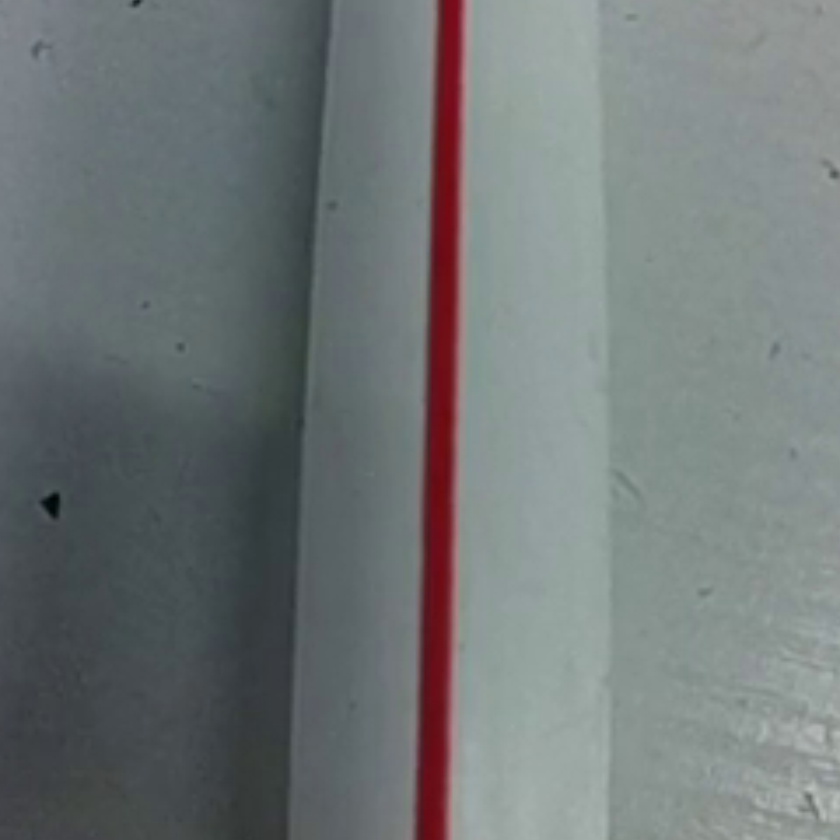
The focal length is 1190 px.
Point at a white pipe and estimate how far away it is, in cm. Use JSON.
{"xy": [530, 778], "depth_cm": 9.6}
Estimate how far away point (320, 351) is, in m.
0.116
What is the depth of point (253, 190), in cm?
12.7
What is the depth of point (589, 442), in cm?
11.0
